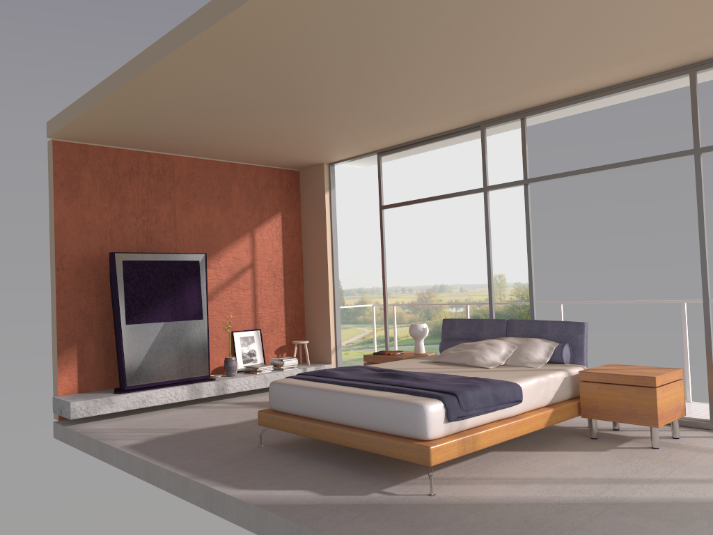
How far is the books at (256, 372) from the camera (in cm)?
822.5
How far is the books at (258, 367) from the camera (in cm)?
823.6
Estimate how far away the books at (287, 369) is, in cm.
848.4
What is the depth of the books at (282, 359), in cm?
849.3
